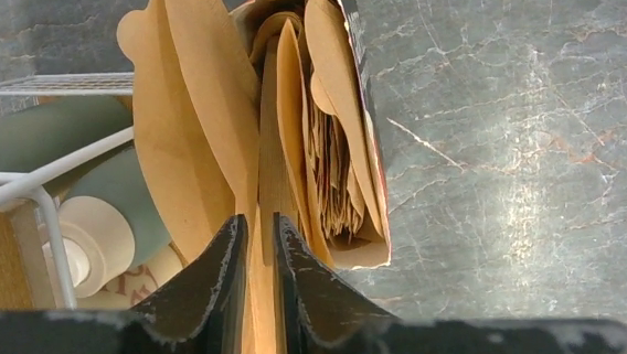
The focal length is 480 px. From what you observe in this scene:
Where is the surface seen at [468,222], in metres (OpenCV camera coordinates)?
(0.115, 0.034, 0.372)

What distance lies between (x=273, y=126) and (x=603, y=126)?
0.245m

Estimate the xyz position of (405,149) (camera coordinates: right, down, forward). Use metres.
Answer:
(0.066, -0.020, 0.359)

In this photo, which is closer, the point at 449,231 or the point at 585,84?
the point at 585,84

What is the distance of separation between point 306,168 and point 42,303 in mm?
114

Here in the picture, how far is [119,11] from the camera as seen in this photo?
348 millimetres

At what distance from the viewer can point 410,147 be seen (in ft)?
1.175

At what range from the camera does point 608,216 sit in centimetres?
35.8

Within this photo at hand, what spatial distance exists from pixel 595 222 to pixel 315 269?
1.076 feet

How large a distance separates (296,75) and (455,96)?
0.179m

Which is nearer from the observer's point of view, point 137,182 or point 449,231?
point 137,182

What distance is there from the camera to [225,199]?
0.619ft

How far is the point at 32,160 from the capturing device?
25.9 cm

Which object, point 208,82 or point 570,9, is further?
point 570,9

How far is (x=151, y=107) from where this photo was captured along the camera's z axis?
0.551 ft

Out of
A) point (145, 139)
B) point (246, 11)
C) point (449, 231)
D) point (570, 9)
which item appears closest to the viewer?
point (145, 139)

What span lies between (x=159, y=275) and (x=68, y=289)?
0.777 feet

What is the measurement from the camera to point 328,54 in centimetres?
19.7

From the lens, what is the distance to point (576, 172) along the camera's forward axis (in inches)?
13.78

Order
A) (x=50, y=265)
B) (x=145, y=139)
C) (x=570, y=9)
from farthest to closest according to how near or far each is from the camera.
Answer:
(x=570, y=9)
(x=145, y=139)
(x=50, y=265)

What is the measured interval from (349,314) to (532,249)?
337 mm

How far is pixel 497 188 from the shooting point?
0.361 meters

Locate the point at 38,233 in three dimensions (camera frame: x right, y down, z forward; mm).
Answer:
(-77, 16, 125)
